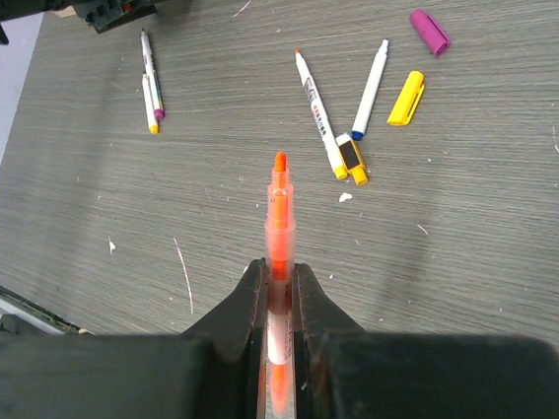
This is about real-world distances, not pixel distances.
**Question:** How much distance lies between point [434, 295] and point [191, 207], point to point? Roughly is fine. Don't use digits.
**Answer:** Two hundred thirty-nine millimetres

**Question:** point [413, 53] vs point [434, 295], which is further away
**Answer:** Point [413, 53]

**Question:** Tell me the distance from the camera to point [191, 207]. Roughly is fine. Don't use digits.
**Answer:** Three hundred eighty-six millimetres

**Question:** Could you tell me how far apart point [425, 60] and point [99, 157] really are? Roughly is fine. Don't use digits.
**Answer:** Three hundred eighty-eight millimetres

**Question:** If you stretched a string from point [384, 93] straight to point [413, 53], how long would it be? Roughly is fine. Don't use digits.
**Answer:** Thirty-six millimetres

